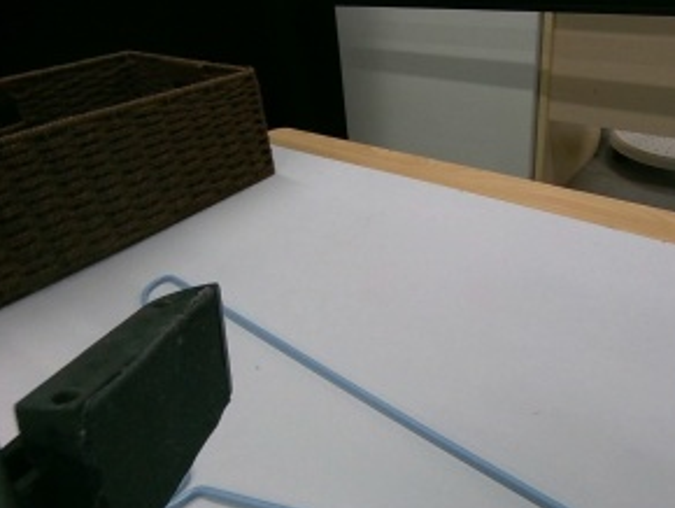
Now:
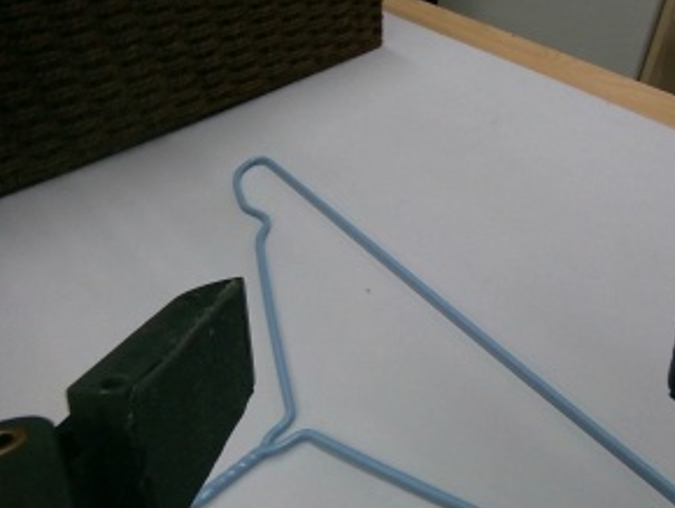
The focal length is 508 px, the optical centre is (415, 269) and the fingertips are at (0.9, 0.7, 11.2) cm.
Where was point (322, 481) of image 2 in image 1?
out of view
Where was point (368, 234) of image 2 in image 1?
[259, 322]
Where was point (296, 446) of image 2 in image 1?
[191, 502]
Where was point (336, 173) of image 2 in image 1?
[232, 279]
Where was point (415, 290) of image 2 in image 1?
[299, 361]
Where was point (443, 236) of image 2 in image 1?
[324, 315]
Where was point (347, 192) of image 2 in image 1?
[242, 292]
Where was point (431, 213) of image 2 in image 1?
[314, 298]
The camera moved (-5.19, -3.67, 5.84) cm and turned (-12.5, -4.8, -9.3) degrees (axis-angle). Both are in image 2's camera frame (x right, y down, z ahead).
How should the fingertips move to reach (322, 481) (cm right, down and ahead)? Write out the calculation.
In image 1: out of view, so can't triangulate
Estimated depth: about 21.4 cm
Right of the camera = (x - centre x) * depth / focal length = (322 - 415) * 21.4 / 508 = -3.9 cm
Down from the camera = (y - centre y) * depth / focal length = (481 - 269) * 21.4 / 508 = 8.9 cm
From the fingertips = (right, down, depth) - fingertips = (-3.9, 8.9, 21.4) - (0.9, 0.7, 11.2) = (-4.8, 8.2, 10.2) cm
Between the fingers? no
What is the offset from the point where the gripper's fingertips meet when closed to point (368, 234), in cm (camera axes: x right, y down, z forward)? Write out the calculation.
In image 1: (259, 322)
Lens distortion: small
Without the rotation = (259, 322) rotated by (12.5, 4.8, 9.3) degrees = (306, 189)
Shift in x = 306 - 368 = -62 px
Pixels from centre = 306 - 415 = -109 px
Depth = (focal length * move right - pixels from centre * move ahead) / shift = (508 * (-5.19) - (-109) * 5.84) / (-62) = (-2636.52 - (-636.56)) / (-62) = -1999.96 / (-62) = 32.3 cm
Right of the camera = (x - centre x) * depth / focal length = (368 - 415) * 32.3 / 508 = -3.0 cm
Down from the camera = (y - centre y) * depth / focal length = (234 - 269) * 32.3 / 508 = -2.2 cm
From the fingertips = (right, down, depth) - fingertips = (-3.0, -2.2, 32.3) - (0.9, 0.7, 11.2) = (-3.9, -2.9, 21.1) cm
Between the fingers? no
